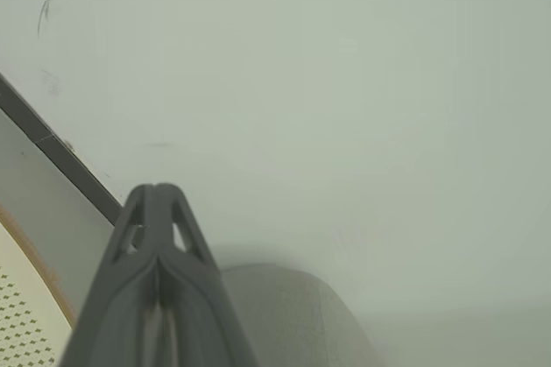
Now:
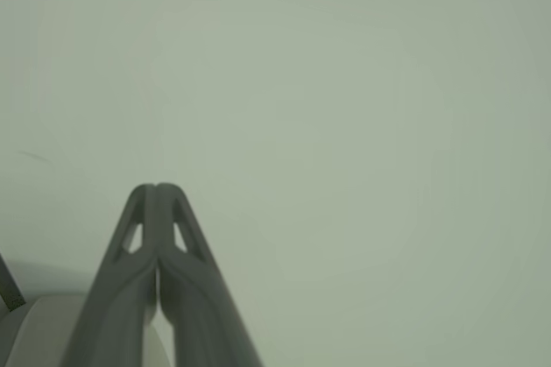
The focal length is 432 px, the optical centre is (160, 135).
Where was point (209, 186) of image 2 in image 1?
[342, 127]
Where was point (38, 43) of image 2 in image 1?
[130, 40]
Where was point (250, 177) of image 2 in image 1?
[385, 105]
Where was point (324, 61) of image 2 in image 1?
out of view
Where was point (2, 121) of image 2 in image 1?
[121, 123]
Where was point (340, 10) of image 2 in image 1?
out of view
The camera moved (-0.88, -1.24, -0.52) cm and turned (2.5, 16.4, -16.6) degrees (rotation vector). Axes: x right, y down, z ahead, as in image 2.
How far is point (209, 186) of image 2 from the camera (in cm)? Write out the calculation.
Same point in image 1: (342, 127)
Lens distortion: small
Corrected for the turn = (342, 127) rotated by (-2.5, -16.4, 16.6) degrees = (203, 177)
Parallax in y = 177 - 186 = -9 px, too small to triangulate
Depth by eye ≈ 64.1 cm
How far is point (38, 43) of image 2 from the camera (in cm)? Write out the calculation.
Same point in image 1: (130, 40)
Lens distortion: small
Corrected for the turn = (130, 40) rotated by (-2.5, -16.4, 16.6) degrees = (30, 32)
Parallax in y = 32 - 43 = -11 px
Pixels from centre = 32 - 135 = -103 px
Depth = (focal length * move down - pixels from centre * move ahead) / parallax = (432 * (-1.24) - (-103) * (-0.52)) / (-11) = (-535.68 - 53.56) / (-11) = -589.24 / (-11) = 53.6 cm
